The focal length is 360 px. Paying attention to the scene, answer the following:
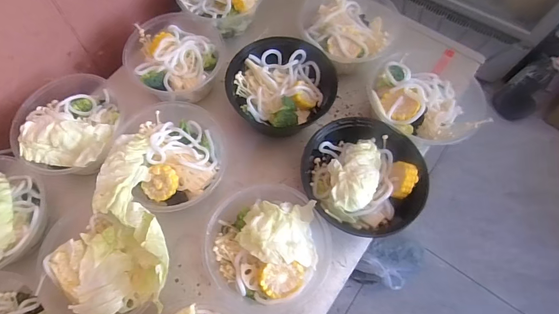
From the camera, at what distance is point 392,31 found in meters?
0.626

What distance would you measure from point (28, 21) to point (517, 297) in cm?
169.1

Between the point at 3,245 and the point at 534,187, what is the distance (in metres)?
1.705

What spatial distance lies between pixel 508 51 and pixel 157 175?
65.84 inches

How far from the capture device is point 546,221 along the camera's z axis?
4.704 ft

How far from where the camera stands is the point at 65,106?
53.2 cm

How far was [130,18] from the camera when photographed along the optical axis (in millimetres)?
682

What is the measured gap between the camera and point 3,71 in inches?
20.48

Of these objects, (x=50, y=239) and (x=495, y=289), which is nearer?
(x=50, y=239)

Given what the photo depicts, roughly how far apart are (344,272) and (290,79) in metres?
0.302

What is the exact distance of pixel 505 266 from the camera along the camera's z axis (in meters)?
1.434

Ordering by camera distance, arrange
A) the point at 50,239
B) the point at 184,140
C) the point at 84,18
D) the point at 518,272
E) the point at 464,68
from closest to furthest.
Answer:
the point at 50,239 < the point at 184,140 < the point at 84,18 < the point at 464,68 < the point at 518,272

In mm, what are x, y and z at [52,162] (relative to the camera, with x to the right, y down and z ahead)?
(-333, 8, 493)

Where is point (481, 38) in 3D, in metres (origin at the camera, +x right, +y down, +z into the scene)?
(0.864, -0.514, 1.627)

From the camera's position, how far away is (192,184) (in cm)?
50.2

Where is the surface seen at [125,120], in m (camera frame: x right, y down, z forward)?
(-0.233, -0.055, 0.516)

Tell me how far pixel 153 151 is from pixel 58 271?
19.4cm

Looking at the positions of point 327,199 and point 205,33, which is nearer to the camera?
point 327,199

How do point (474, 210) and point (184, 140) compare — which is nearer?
point (184, 140)

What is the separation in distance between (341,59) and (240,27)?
0.203 metres

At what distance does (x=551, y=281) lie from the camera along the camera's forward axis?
1.386 m

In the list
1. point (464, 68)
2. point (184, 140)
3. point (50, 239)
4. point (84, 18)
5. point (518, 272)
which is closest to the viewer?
point (50, 239)

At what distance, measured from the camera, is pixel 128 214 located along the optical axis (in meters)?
0.442
